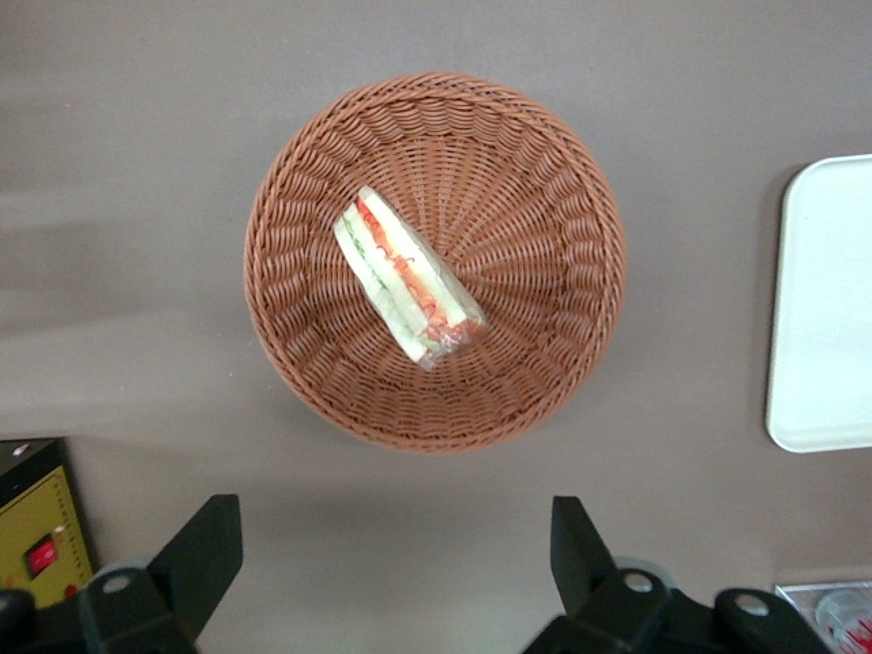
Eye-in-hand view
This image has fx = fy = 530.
(1) how wide the basket is, in mm? Leave out the unit.
Solution: 288
(2) Find the distance between the basket at (575, 203) and the sandwich at (408, 282). [mm] Leave out the unit.
Solution: 150
